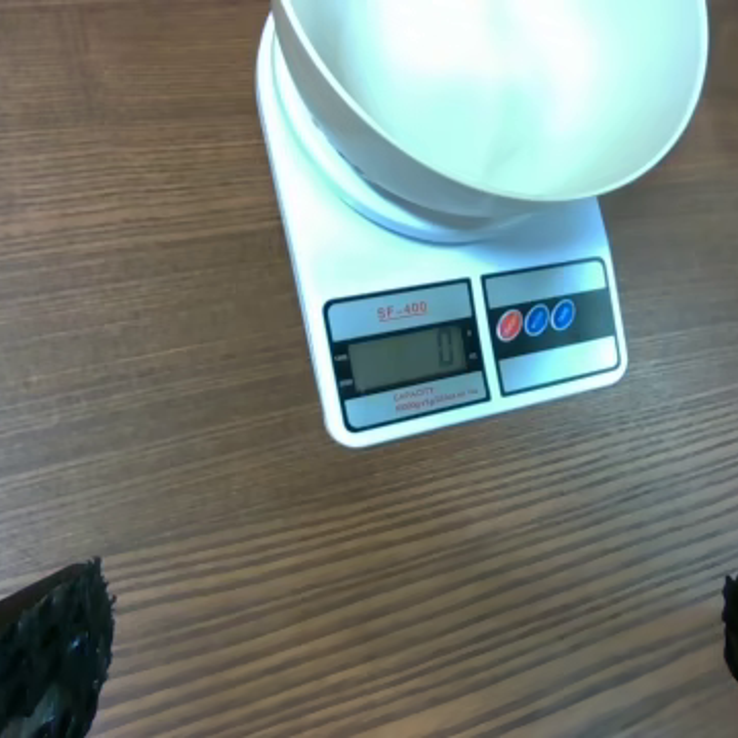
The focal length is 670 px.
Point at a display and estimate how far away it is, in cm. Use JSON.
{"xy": [394, 359], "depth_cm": 28.2}
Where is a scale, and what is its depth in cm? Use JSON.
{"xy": [462, 308], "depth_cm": 29.3}
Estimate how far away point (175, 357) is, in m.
0.269
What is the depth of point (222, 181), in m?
0.285
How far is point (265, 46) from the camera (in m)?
0.273
